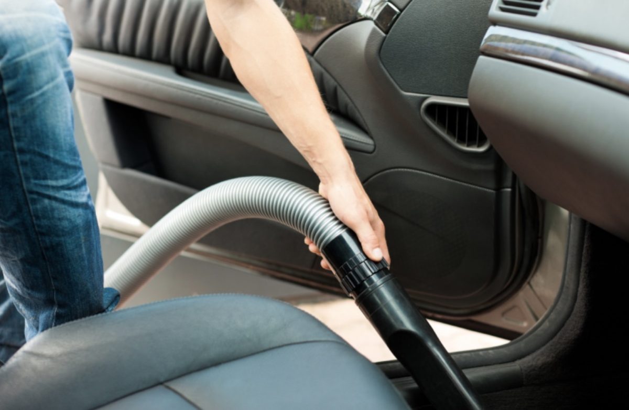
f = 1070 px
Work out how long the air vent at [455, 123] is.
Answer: about 0.5 feet
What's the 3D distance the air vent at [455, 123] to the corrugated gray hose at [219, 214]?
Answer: about 1.5 feet
